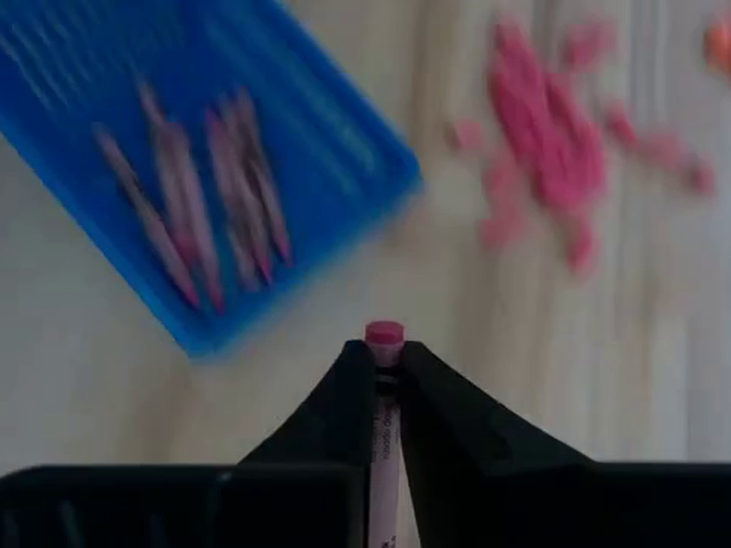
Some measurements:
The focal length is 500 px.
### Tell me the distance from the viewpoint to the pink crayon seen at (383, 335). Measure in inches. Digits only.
4.1

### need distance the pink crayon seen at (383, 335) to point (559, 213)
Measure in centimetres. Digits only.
20.7

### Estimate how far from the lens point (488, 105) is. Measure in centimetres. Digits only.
28.4

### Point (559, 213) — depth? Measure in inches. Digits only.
11.0

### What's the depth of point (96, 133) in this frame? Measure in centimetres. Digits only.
22.0

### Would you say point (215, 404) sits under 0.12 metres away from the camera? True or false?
false

